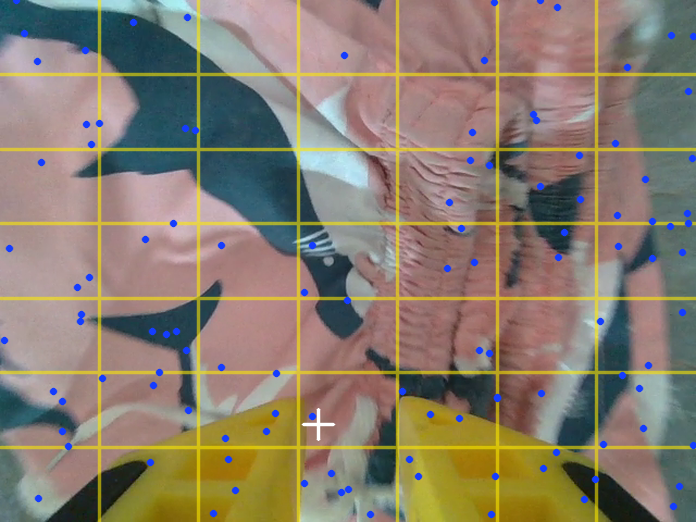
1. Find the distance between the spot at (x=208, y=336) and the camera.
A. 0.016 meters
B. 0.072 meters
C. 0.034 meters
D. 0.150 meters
D. 0.150 meters
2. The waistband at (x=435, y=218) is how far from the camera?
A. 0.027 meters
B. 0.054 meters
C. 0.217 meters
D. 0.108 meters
D. 0.108 meters
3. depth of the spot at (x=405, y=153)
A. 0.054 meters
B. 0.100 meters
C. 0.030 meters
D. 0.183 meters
B. 0.100 meters
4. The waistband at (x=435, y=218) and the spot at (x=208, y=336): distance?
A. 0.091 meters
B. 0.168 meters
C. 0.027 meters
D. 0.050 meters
A. 0.091 meters
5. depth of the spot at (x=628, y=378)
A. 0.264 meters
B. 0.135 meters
B. 0.135 meters
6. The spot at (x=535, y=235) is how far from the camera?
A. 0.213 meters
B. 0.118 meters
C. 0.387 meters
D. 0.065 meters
B. 0.118 meters
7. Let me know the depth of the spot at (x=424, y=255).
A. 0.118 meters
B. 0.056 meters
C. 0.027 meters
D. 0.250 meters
A. 0.118 meters
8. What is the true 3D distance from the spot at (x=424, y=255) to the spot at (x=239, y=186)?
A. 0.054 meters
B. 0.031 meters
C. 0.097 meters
A. 0.054 meters
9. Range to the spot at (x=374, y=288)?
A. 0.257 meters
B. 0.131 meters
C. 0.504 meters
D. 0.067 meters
B. 0.131 meters
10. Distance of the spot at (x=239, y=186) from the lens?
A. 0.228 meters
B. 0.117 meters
B. 0.117 meters
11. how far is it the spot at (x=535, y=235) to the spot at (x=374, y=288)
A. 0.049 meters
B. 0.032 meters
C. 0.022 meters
A. 0.049 meters
